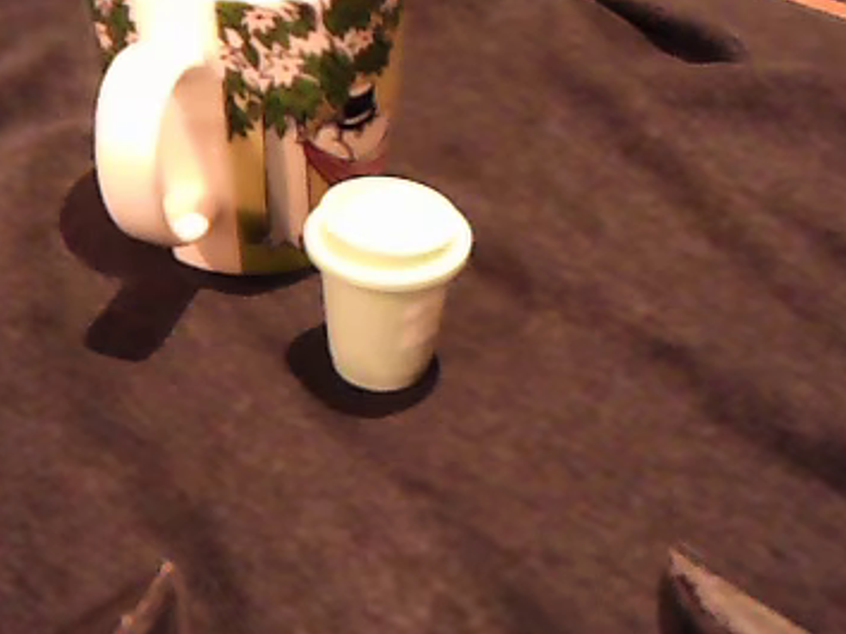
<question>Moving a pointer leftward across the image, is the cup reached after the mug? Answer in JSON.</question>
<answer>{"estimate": "no"}</answer>
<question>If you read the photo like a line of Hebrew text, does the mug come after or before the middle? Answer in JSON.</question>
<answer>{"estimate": "after"}</answer>
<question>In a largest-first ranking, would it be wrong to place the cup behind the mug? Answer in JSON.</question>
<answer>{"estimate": "no"}</answer>
